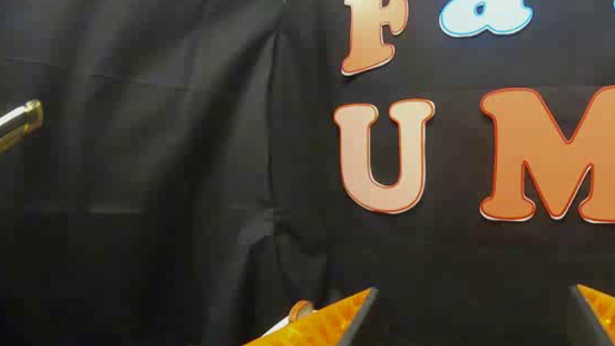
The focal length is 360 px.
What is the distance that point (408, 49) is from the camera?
2.774 ft

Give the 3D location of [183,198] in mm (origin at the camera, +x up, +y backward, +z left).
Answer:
(-79, -952, 347)

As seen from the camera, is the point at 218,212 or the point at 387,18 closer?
the point at 387,18

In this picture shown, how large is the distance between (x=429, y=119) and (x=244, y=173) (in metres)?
0.558

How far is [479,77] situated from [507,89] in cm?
7.7

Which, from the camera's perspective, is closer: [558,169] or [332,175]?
[558,169]

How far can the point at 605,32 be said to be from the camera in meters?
0.497

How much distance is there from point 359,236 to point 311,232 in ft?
0.561

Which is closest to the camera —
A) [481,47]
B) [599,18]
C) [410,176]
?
[599,18]

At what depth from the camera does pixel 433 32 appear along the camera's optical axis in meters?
0.794

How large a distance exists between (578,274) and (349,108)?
734 mm

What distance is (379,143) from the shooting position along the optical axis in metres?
0.903

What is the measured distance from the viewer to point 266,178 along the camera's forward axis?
1108 millimetres

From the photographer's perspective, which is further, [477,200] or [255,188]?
[255,188]

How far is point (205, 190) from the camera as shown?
100.0cm

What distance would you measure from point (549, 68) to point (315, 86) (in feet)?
2.185

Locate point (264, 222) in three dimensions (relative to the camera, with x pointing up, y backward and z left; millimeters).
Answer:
(-164, -1083, 135)

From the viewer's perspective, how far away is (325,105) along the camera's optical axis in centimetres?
104.5

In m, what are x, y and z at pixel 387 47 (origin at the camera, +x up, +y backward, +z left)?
(0.375, -0.893, -0.190)

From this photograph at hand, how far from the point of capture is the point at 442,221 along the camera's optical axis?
0.782 m

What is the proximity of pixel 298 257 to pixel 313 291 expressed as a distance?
0.425 feet

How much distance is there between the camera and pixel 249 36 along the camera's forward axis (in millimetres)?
1085

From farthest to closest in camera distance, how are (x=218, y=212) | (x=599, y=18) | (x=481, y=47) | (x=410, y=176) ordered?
(x=218, y=212)
(x=410, y=176)
(x=481, y=47)
(x=599, y=18)
